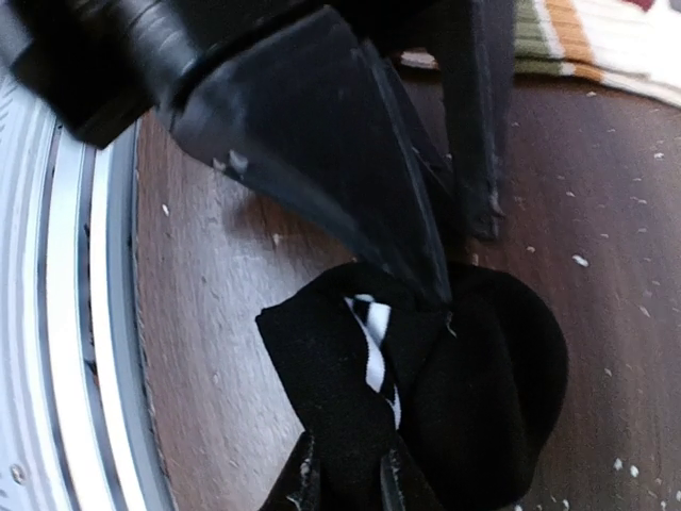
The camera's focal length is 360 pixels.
Which one is more in the foreground, pixel (616,172) or pixel (419,30)?
1: pixel (419,30)
2: pixel (616,172)
Answer: 1
what's the real distance pixel (392,454) to pixel (162,217)
1: 0.109 m
2: 0.458 m
3: 0.224 m
Answer: 1
depth of pixel (185,306)
1: 0.052 m
2: 0.114 m
3: 0.249 m
4: 0.546 m
Answer: 2
In this picture, how far from the camera is pixel (167,433)?
1: 0.104 m
2: 0.200 m
3: 0.054 m
Answer: 1
When you look at this photo, can you tell me which of the two, pixel (392,454) or pixel (162,217), is positioned farther away from the camera that took it?
1: pixel (162,217)
2: pixel (392,454)
Answer: 1
